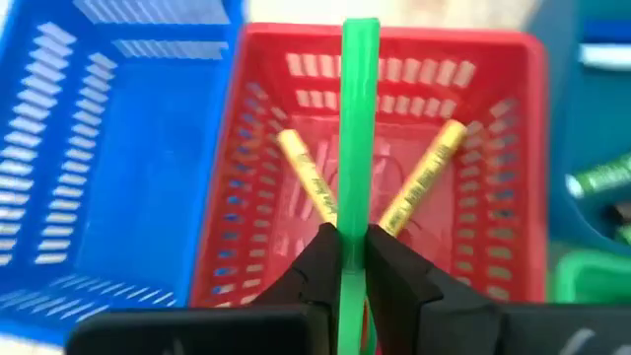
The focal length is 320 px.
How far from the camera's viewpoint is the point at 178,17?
0.474 ft

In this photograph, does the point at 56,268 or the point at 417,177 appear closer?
the point at 417,177

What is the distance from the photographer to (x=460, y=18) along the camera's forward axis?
0.17 meters

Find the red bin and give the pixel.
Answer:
(493, 177)

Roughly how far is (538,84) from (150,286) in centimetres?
18.5

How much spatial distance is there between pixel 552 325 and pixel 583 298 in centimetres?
13.0

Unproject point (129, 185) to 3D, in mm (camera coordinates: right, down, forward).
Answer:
(-102, 3, 172)

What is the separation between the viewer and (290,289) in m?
0.06

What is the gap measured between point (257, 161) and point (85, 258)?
11.2cm

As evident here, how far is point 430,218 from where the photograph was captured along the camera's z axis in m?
0.15

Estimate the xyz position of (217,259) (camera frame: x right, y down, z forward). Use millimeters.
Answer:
(-36, 28, 112)

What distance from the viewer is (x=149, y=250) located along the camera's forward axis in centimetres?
16.3

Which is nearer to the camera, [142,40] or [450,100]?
[450,100]

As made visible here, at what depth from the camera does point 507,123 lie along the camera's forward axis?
11.3 centimetres

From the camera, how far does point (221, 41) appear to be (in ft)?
0.51

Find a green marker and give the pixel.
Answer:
[359,117]

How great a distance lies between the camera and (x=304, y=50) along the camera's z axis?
0.12 meters

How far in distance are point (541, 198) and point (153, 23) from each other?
0.581 ft

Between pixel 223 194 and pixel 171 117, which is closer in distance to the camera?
pixel 223 194
